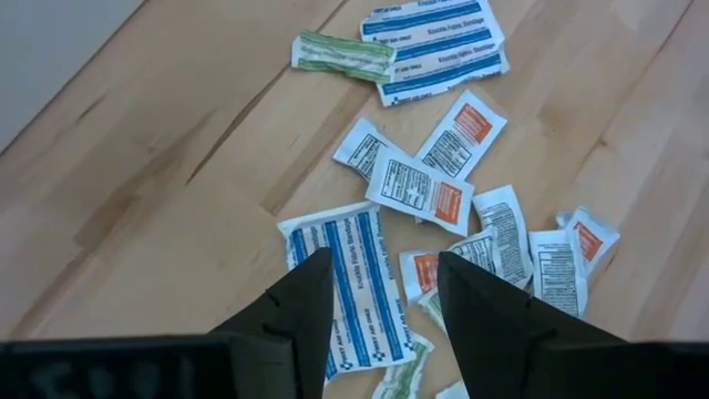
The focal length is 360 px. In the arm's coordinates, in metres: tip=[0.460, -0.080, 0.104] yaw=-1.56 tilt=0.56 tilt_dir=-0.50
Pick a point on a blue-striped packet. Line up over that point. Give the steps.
Blue-striped packet: at (353, 276)
Spot straight below the gripper: (331, 260)
Gap right in the image ≈ 0.011 m
Gap up in the image ≈ -0.008 m
Image right, in the arm's axes = (cos(yaw), sin(yaw)) = (cos(-1.56), sin(-1.56)) = (0.011, -1.000)
Image up, in the arm's axes = (-sin(yaw), cos(yaw)) = (1.000, 0.011)
Move = gap right * image right + gap up * image up = 0.011 * (0.011, -1.000) + (-0.008) * (1.000, 0.011) = (-0.008, -0.011) m
New position = tip + move = (0.460, -0.080) + (-0.008, -0.011) = (0.452, -0.091) m
Length of the move = sqrt((-0.008)^2 + (-0.011)^2) = 0.014 m
Lined up to begin with (within 0.02 m)? 0.014 < 0.02, so yes
